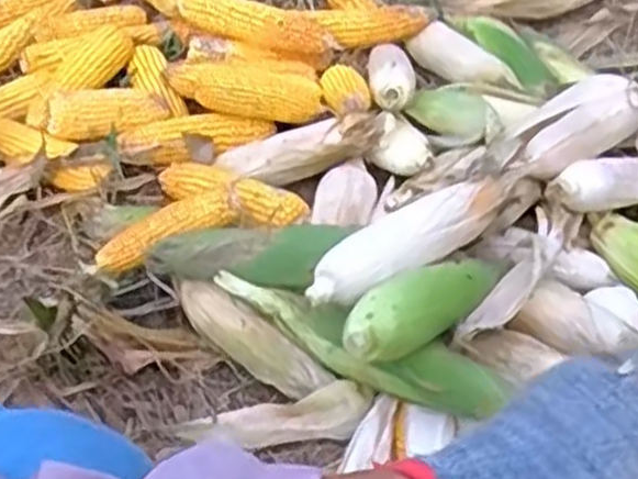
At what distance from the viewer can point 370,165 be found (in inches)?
43.84

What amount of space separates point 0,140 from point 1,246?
5.55 inches

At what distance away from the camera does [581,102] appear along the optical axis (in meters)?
1.104

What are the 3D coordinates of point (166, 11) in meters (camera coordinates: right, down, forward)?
(-0.237, -0.354, 1.342)

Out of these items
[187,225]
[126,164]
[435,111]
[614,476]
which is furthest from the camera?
[435,111]

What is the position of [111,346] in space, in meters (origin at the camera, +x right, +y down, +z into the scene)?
(-0.208, 0.107, 0.865)

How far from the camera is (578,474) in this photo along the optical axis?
0.780 ft

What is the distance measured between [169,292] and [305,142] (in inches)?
10.61

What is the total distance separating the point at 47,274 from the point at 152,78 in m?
0.340

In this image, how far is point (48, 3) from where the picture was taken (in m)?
1.368

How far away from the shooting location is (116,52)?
1238mm

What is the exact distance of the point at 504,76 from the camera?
4.074ft

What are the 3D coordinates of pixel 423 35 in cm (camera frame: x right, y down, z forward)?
(15.9, -31.0, 132.4)

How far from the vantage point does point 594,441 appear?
0.242 m

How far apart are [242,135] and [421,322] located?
466 millimetres

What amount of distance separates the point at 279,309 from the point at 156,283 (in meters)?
0.155

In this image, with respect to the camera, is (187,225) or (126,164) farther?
(126,164)

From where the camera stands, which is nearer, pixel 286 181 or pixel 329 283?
pixel 329 283

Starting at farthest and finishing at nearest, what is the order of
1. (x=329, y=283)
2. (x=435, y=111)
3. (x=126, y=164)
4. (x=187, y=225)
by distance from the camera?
(x=435, y=111)
(x=126, y=164)
(x=187, y=225)
(x=329, y=283)

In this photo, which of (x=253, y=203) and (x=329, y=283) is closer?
(x=329, y=283)

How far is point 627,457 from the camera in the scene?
0.237m

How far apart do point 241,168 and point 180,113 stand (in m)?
0.155

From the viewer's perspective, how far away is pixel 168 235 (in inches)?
38.17
